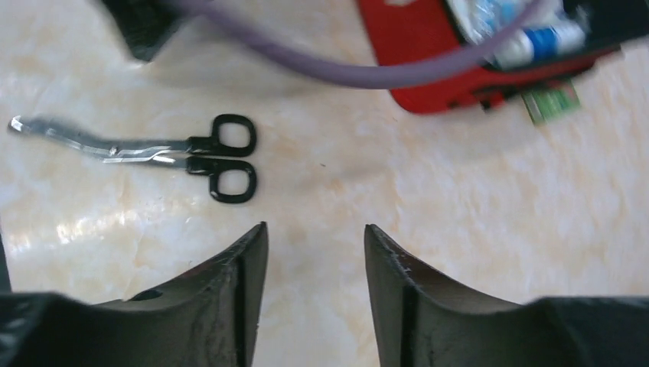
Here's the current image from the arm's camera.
point (184, 114) z-depth ... 231 mm
point (26, 255) camera range ... 191 mm
point (4, 212) to point (26, 255) dist ... 28 mm
point (184, 114) → point (142, 101) length ... 27 mm
point (142, 101) z-depth ... 224 mm
camera range to point (441, 37) ... 222 mm
sensor-to-point (8, 154) distance ... 195 mm
